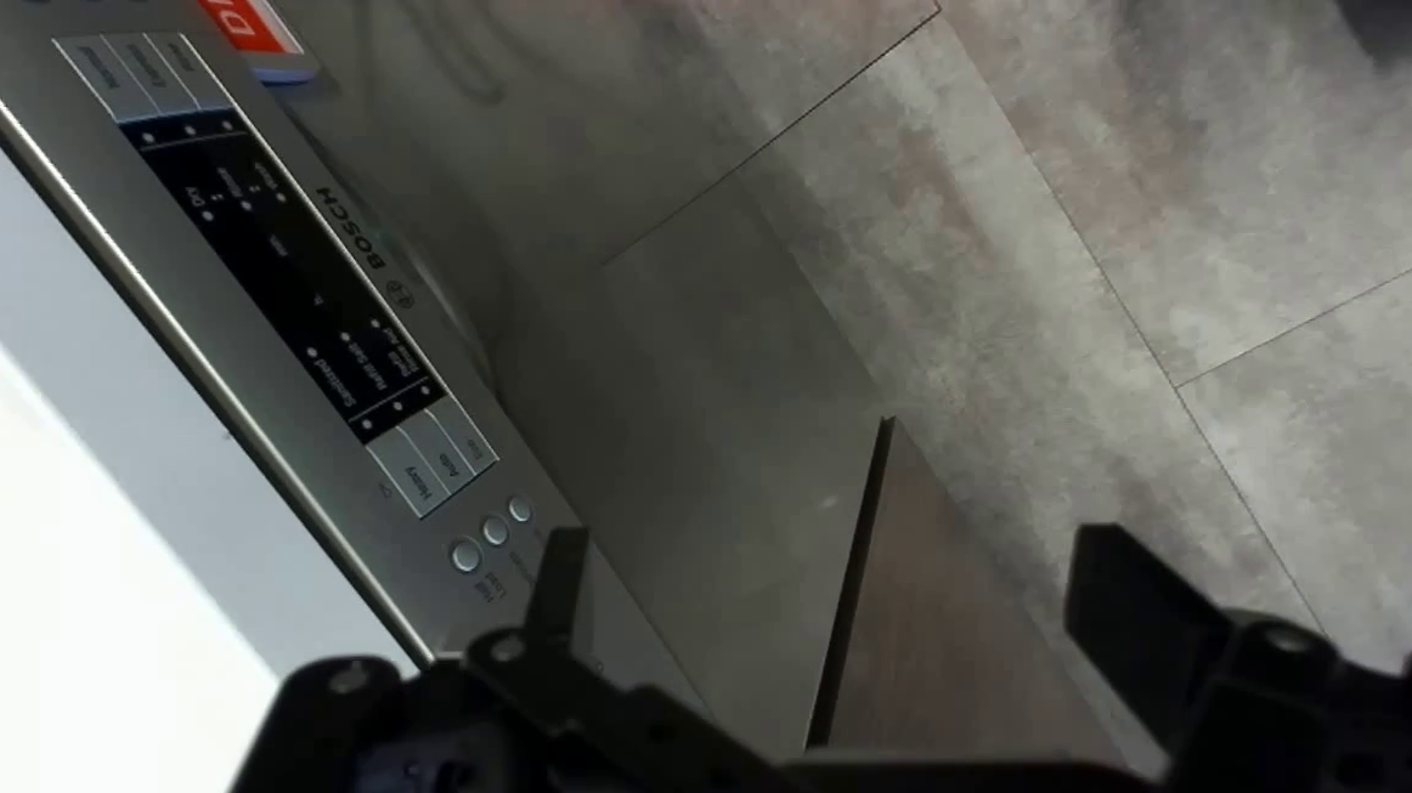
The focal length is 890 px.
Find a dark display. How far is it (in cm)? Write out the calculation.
Position in the image: (222, 177)
Edges: (176, 117), (407, 416)
Size in the image = sqrt((407 - 176)^2 + (416 - 117)^2) = 378 px
Real size: about 12.0 cm
Depth = focal length * real size / size in the image = 890 * 12.0 / 378 = 28.3 cm
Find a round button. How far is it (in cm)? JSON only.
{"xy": [466, 550], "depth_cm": 29.7}
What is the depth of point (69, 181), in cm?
25.0
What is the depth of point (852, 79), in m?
0.945
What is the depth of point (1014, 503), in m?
1.035
